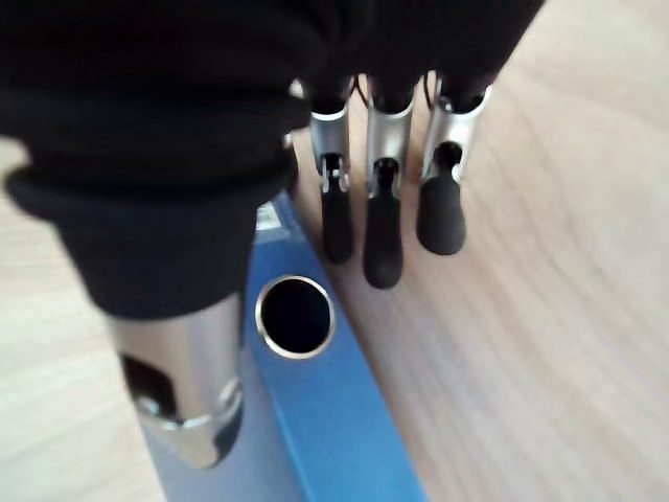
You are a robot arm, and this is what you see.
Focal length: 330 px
[request] The point at (x=192, y=423) — depth? Measure in mm. No need to be exact. Digits only.
[reply] 83
[request] Please compare the point at (x=618, y=375) and the point at (x=415, y=76) and say which is nearer to the camera.
[reply] point at (x=415, y=76)
[request] Tell me how far it is between the point at (x=476, y=162) and the point at (x=415, y=76). Measure in mm. No need to be exact. Digits only.
[reply] 87
[request] Length of the straight line joining the point at (x=615, y=299) and the point at (x=321, y=476)? Measure in mm. No need to be exact. Digits only.
[reply] 146
[request] Is the point at (x=321, y=476) farther from the camera than the point at (x=476, y=162), or is it the other way around?
[reply] point at (x=476, y=162)
[request] Quick one: depth of the point at (x=541, y=433)? Measure in mm. No need to be exact. Digits only.
[reply] 143
[request] Find the distance between the point at (x=541, y=433) and the point at (x=618, y=375). Measure in mm. No need to be exact. Digits only.
[reply] 41
